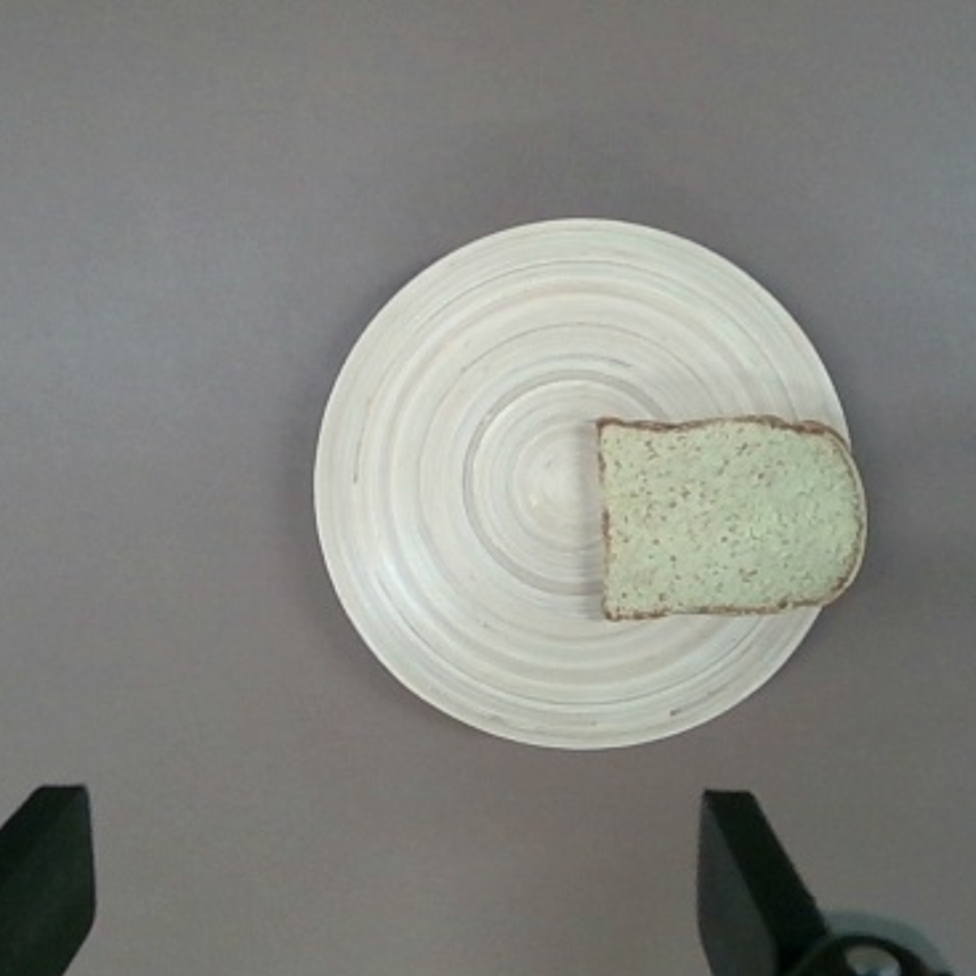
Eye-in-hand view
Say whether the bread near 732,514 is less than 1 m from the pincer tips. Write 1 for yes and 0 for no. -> 1
